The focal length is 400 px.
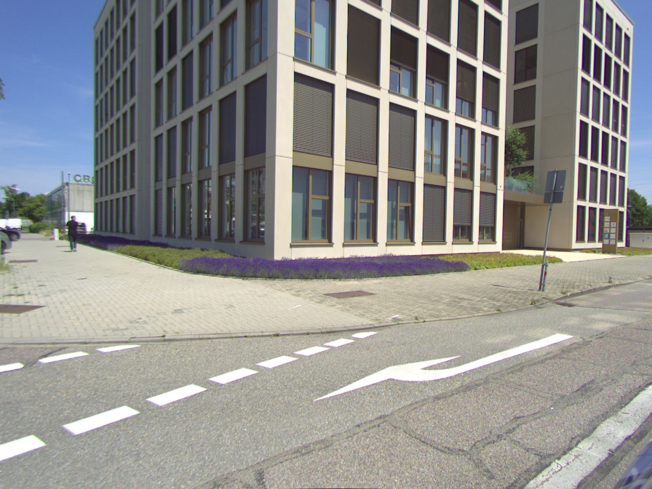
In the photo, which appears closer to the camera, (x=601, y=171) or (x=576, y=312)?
(x=576, y=312)

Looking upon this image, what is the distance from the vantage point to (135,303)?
27.6 ft

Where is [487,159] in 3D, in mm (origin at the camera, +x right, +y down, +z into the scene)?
(10030, -5077, 24790)

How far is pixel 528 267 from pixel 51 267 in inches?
753

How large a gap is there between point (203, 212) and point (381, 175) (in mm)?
9905

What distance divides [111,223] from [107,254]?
22.2m

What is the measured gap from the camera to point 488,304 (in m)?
9.64

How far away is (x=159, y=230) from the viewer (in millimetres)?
27436

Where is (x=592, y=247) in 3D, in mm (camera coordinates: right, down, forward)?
(22092, 221, 32855)

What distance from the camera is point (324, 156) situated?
16877mm

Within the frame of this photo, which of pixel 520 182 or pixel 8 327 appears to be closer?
pixel 8 327

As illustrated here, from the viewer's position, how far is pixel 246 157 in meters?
17.3

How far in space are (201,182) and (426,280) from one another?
1416 cm

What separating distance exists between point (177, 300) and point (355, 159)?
11.2m

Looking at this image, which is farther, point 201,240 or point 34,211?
point 34,211

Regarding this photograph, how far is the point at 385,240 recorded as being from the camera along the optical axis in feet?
62.5

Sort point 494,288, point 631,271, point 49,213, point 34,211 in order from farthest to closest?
point 49,213 > point 34,211 > point 631,271 > point 494,288

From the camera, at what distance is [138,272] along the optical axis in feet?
42.5

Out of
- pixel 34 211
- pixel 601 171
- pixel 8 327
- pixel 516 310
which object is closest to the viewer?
pixel 8 327

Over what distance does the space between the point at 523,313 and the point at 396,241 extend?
37.7ft

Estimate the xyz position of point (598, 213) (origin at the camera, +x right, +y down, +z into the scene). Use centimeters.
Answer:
(2511, -274, 3646)

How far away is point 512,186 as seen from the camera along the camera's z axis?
104 ft

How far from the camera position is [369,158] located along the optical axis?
18706mm
